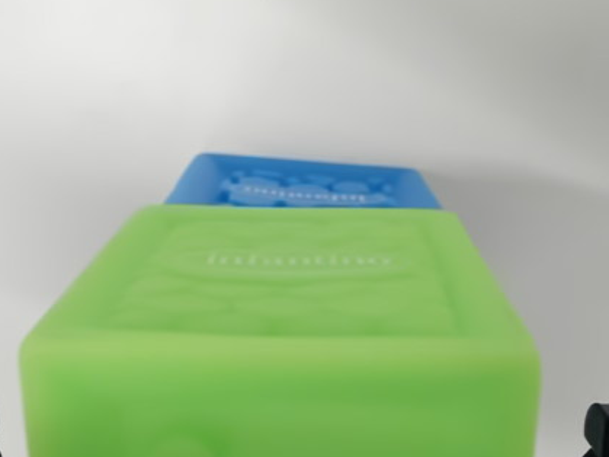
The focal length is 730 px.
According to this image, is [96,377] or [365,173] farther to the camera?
[365,173]

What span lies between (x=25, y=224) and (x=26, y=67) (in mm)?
38

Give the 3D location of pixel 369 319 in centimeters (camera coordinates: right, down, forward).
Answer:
(0.8, 1.1, 8.7)

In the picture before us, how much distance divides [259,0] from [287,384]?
109mm

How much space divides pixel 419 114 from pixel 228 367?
10.8cm

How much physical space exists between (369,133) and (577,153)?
0.161 feet

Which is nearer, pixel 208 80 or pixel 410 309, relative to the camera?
pixel 410 309

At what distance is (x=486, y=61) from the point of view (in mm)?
168

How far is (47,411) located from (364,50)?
4.52 inches

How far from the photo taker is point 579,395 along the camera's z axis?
0.631 ft

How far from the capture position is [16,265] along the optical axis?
7.22 inches

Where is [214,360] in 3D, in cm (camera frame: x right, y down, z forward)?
(-1.0, 1.4, 7.8)

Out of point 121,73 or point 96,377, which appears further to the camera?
point 121,73

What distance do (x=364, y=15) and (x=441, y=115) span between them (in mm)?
29

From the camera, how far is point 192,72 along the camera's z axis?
0.17 metres

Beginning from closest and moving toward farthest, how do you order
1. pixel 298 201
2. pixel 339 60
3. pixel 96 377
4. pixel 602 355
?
pixel 96 377 < pixel 298 201 < pixel 339 60 < pixel 602 355

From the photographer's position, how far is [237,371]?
78 mm

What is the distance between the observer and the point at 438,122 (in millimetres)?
172

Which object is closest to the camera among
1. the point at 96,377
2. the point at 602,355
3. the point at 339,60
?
the point at 96,377

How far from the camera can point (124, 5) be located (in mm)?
165

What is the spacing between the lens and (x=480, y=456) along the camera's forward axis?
81 millimetres

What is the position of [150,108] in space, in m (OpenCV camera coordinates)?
(-0.036, -0.028, 0.172)

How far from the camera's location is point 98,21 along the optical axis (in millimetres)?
166
